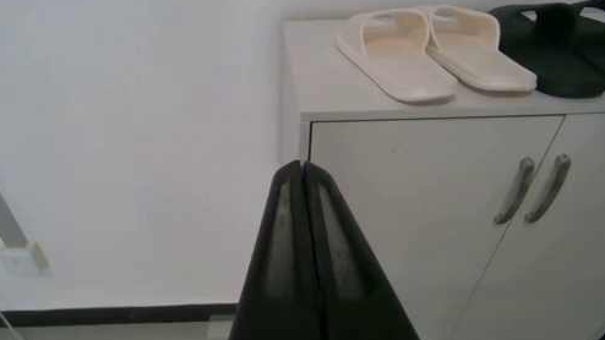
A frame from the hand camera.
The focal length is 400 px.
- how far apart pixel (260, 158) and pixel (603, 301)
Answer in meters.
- approx 0.632 m
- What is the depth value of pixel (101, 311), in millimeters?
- The camera is 1008 mm from pixel (101, 311).
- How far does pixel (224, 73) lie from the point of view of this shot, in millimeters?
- About 692 mm.
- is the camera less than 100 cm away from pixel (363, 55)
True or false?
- true
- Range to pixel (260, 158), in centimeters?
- It's about 79.8 cm away.
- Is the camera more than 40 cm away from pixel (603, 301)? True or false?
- true
